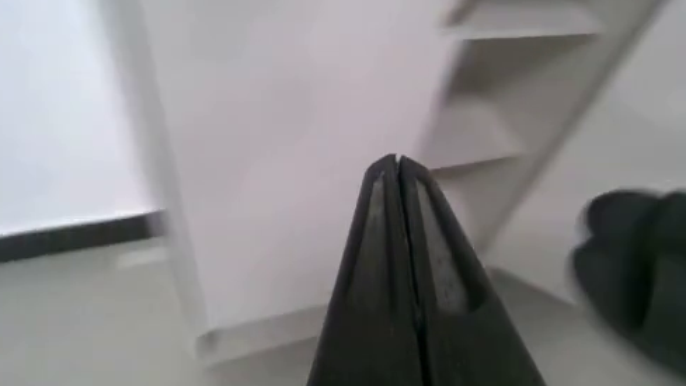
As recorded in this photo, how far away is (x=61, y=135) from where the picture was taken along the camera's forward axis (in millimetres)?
510

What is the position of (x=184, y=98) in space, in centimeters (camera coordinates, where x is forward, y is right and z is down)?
(26.2, -9.0, -5.3)

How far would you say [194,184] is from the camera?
1.016 ft

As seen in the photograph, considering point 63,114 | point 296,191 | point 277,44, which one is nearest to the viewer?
point 277,44

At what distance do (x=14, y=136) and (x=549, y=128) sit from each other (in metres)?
0.567

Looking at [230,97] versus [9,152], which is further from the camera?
[9,152]

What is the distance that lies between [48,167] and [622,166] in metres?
0.621

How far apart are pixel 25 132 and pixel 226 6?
1.247 feet

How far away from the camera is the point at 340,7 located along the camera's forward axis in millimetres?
263

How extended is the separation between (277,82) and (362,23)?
6.3 cm

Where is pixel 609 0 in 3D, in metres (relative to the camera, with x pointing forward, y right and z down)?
(0.383, 0.231, -0.166)

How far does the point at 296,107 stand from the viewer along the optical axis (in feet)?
0.978

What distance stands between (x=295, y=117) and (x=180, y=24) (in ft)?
0.308

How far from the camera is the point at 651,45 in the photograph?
0.379 m

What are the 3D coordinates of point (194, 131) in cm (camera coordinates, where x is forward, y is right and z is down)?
(28.0, -9.0, -3.7)

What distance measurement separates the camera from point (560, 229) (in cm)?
52.6

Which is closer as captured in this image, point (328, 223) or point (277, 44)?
point (277, 44)

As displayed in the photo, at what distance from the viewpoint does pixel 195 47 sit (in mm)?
244

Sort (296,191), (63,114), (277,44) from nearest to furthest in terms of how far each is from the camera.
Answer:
(277,44), (296,191), (63,114)

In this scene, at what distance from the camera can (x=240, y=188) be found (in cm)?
32.9

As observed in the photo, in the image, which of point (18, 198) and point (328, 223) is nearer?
point (328, 223)

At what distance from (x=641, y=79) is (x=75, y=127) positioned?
575 millimetres

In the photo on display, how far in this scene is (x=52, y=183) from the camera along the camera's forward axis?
54.4cm
